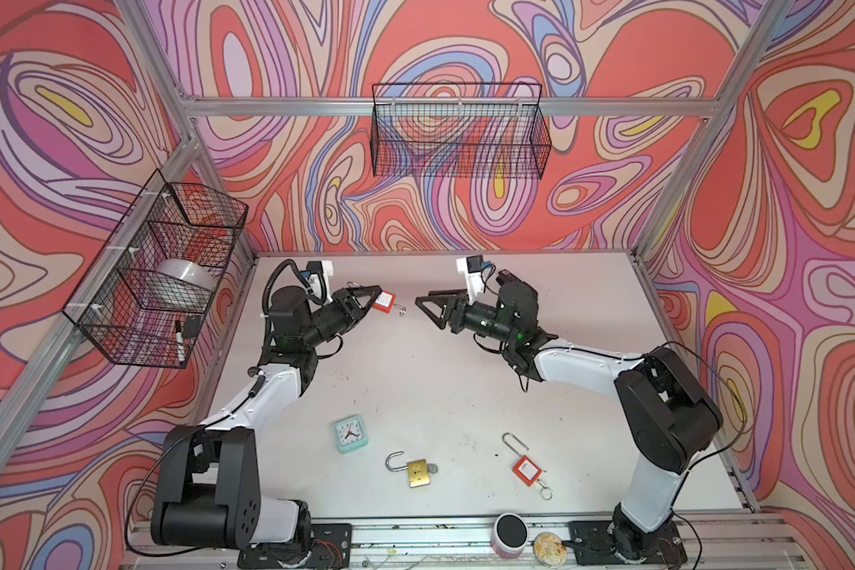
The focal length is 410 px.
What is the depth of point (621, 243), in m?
1.288
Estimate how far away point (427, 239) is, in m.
1.255
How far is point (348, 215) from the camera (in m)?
1.177
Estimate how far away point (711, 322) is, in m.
0.978
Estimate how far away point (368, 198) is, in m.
1.140
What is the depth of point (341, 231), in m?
1.216
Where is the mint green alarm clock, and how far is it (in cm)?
(351, 436), 85.6 cm
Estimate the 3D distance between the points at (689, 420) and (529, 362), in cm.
24.6
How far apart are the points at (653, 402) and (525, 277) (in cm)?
71.8
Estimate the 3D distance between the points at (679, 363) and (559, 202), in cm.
73.2
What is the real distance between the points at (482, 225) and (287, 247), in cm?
59.7
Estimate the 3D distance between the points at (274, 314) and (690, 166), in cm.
105.7
